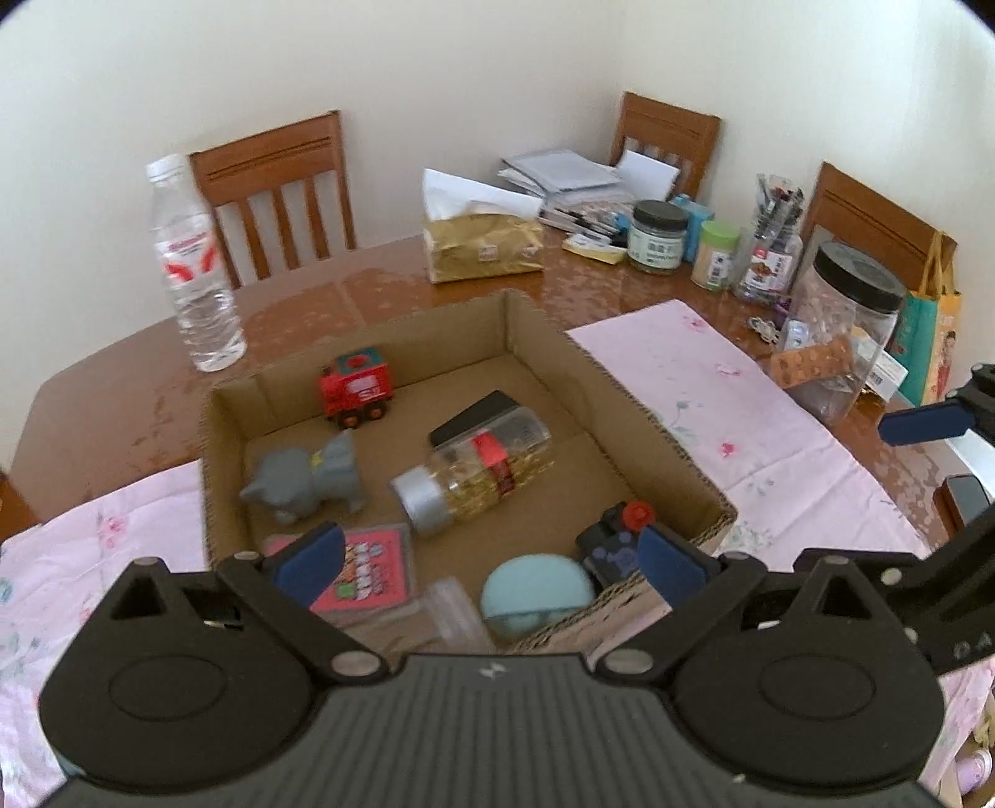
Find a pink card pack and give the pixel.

367,572

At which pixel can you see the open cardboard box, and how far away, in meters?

541,330, 0.335 meters

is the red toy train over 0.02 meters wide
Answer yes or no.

Yes.

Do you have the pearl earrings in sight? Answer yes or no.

No.

